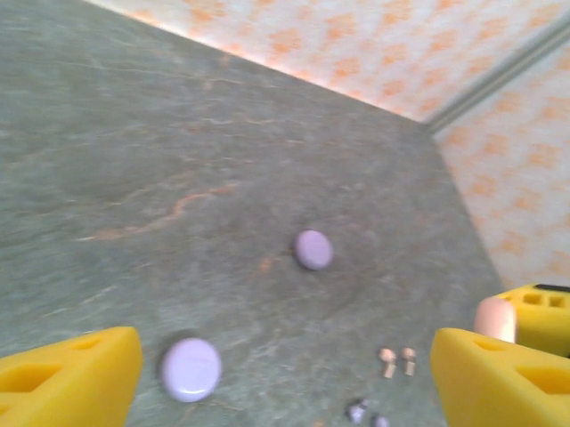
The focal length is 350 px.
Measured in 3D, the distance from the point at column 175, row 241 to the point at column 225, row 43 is 35.8 cm.
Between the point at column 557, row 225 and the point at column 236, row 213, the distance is 65.0 cm.
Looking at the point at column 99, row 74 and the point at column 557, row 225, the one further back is the point at column 557, row 225.
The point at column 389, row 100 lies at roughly 77.7 cm from the camera.
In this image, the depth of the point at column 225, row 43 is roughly 54.8 cm.
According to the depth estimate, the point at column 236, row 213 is 40.6 cm from the camera.
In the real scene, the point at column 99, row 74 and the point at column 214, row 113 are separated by 13.8 cm, point to point.
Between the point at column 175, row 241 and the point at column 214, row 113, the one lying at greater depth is the point at column 214, row 113.
